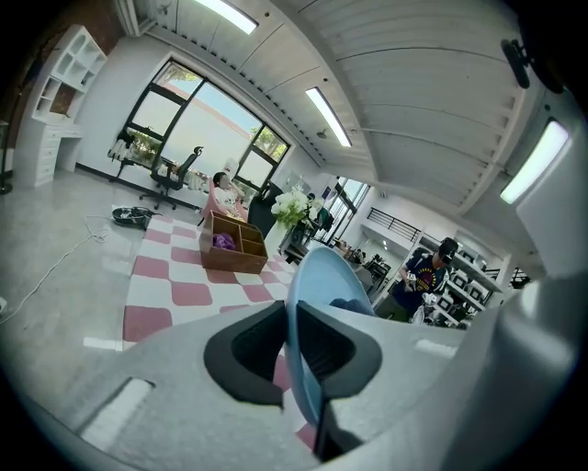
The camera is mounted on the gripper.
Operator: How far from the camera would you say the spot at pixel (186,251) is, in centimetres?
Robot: 34.5
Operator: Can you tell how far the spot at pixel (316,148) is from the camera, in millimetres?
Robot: 3585
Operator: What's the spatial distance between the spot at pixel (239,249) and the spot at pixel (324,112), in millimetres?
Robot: 2272
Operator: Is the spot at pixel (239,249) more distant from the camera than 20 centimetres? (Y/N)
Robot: Y
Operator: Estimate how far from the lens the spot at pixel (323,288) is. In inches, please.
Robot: 6.2
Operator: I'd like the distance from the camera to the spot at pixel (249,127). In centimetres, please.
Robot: 269.2
